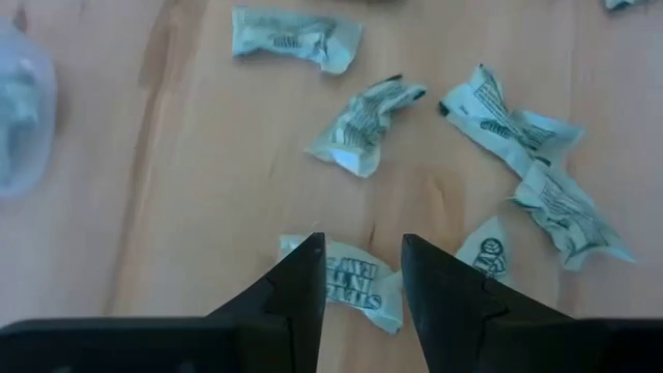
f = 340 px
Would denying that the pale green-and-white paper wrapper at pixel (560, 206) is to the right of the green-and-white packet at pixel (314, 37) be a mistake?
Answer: yes
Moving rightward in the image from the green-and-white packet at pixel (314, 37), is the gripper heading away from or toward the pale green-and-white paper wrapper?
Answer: toward
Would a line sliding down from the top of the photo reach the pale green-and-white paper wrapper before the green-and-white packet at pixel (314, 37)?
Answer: no
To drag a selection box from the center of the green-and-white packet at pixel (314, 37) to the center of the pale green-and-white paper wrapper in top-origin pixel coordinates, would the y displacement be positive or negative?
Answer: positive
